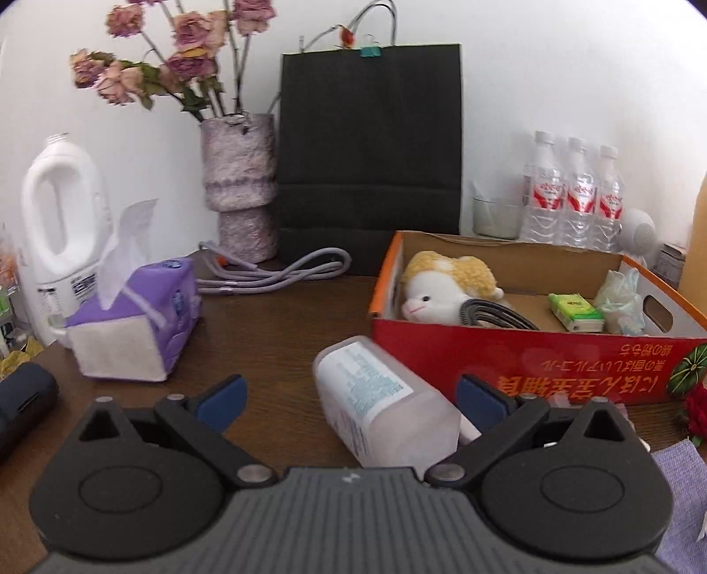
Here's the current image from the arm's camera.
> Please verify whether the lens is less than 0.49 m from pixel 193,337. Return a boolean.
True
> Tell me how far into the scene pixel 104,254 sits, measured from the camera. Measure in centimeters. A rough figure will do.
20 cm.
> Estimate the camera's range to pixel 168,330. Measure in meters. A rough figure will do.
0.26 m.
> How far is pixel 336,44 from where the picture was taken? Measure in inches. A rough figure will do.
15 in.
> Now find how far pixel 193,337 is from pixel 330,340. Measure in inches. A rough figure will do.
6 in.
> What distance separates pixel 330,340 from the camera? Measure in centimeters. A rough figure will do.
31 cm.
